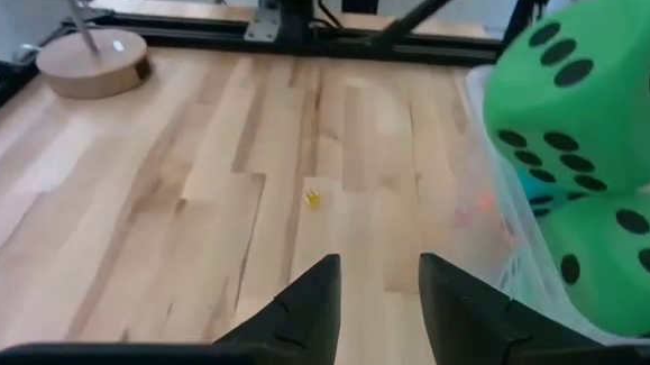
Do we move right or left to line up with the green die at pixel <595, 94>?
right
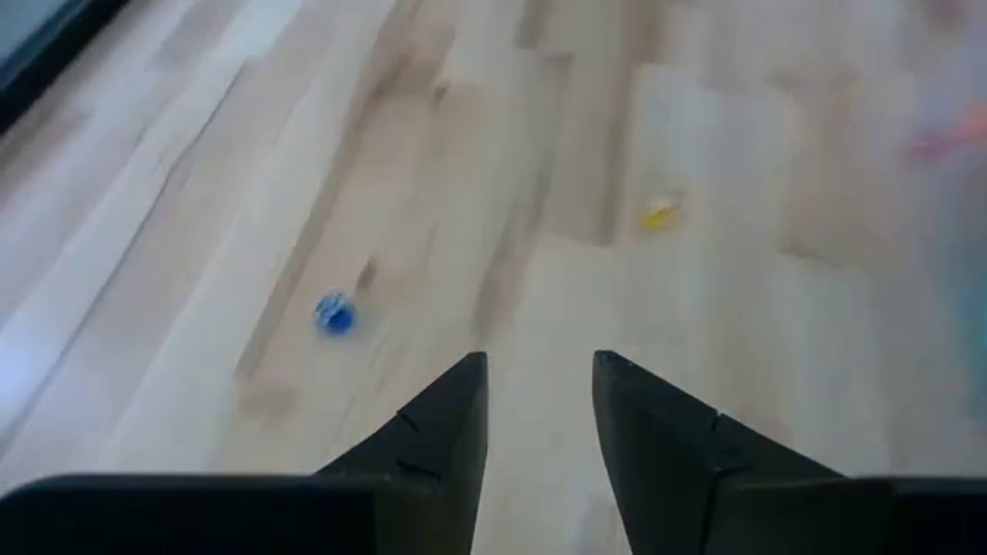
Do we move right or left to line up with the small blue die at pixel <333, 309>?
left
